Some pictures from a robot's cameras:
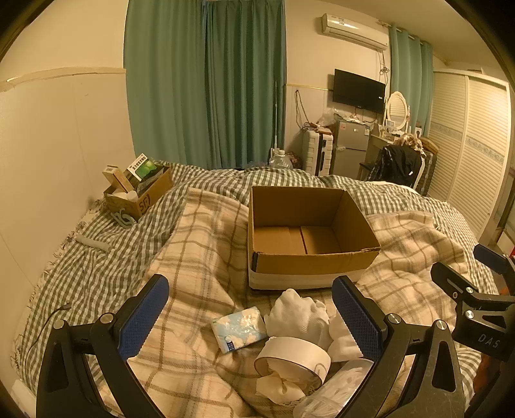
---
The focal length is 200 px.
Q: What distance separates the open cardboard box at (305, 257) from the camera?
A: 26.7 centimeters
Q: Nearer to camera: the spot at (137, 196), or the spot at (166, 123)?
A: the spot at (137, 196)
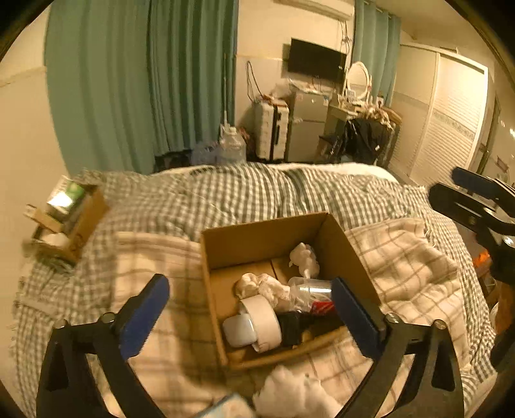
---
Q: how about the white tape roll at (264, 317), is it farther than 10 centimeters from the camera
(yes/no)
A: yes
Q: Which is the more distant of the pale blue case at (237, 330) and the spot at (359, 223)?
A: the spot at (359, 223)
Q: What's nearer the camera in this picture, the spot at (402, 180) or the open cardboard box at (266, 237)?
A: the open cardboard box at (266, 237)
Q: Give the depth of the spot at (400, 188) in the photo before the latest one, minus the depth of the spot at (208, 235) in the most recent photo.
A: 28.9 centimeters
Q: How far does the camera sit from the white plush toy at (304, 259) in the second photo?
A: 32.9 centimeters
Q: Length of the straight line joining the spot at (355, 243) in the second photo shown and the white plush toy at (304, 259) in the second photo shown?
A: 13.4 centimeters
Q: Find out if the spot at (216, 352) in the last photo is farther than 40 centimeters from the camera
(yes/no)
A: no
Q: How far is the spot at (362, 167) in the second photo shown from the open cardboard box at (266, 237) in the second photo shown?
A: 74.6 centimeters
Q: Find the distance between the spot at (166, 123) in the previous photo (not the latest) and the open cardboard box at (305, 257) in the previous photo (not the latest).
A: 129.4 centimeters
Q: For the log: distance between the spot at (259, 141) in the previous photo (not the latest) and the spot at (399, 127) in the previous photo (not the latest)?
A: 193.1 centimeters
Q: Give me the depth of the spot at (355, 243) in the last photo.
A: 37.1 centimeters
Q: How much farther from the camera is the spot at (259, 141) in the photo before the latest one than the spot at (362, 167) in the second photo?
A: 153.3 centimeters
